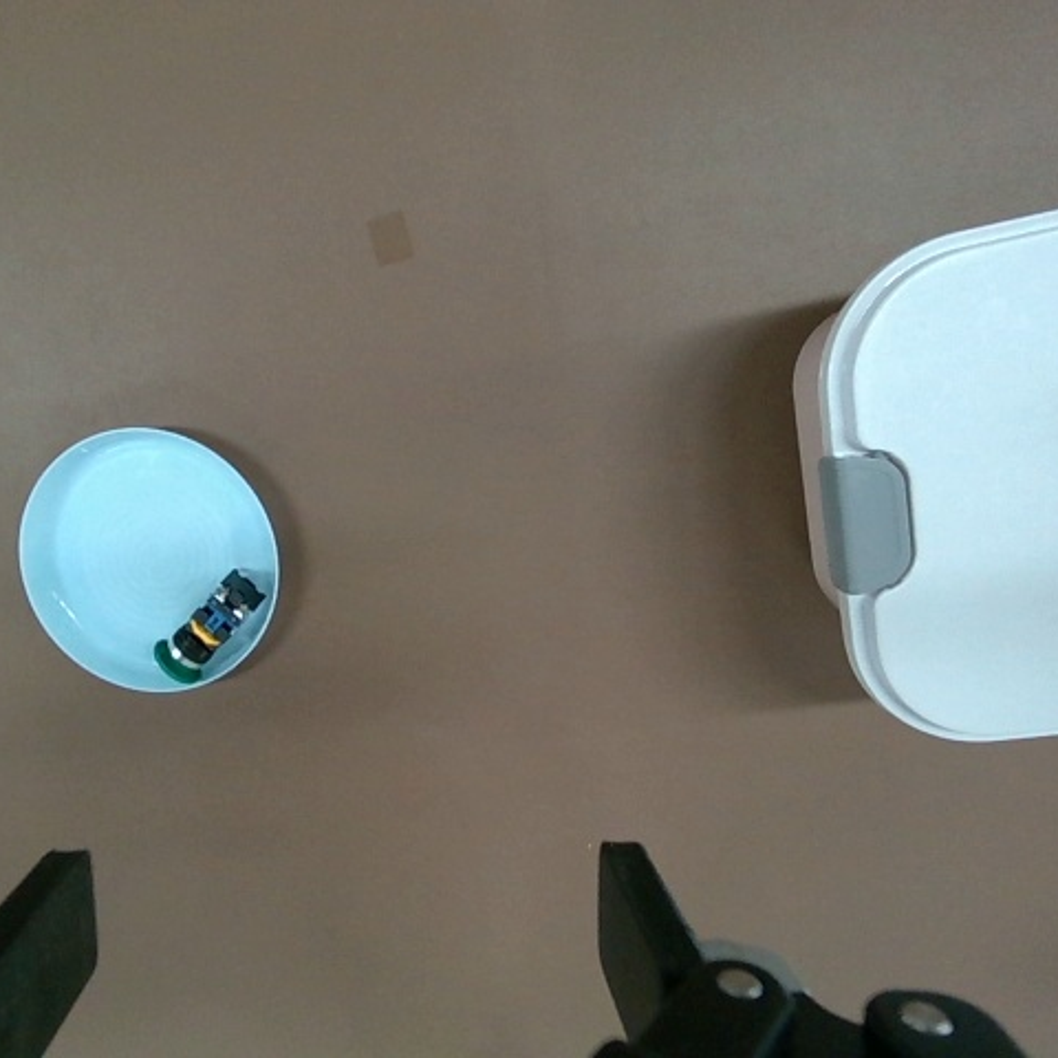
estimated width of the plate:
19 centimetres
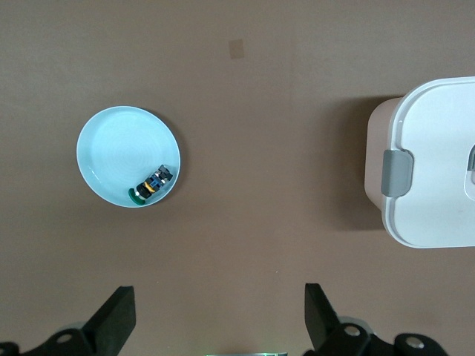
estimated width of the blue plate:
18 centimetres
